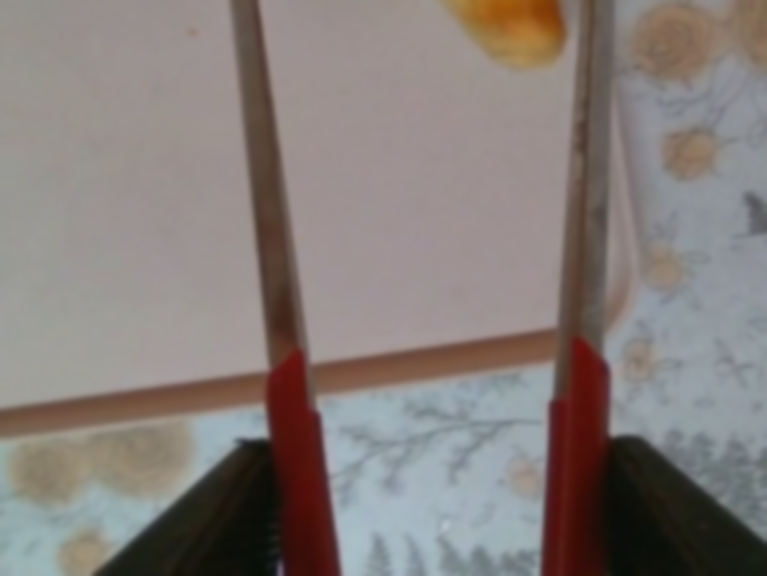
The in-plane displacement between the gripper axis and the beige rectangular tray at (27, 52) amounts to 0.151 m to the left and 0.007 m up.
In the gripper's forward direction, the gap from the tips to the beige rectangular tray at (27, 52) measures 0.202 m.
